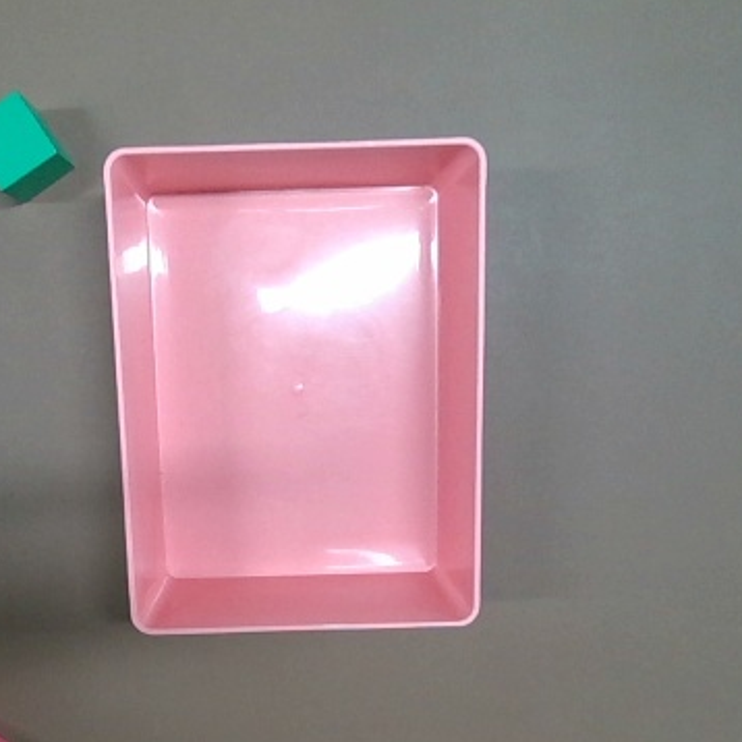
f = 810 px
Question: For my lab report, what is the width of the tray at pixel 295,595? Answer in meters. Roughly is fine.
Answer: 0.25 m.

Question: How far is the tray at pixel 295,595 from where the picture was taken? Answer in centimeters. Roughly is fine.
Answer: 61 cm.

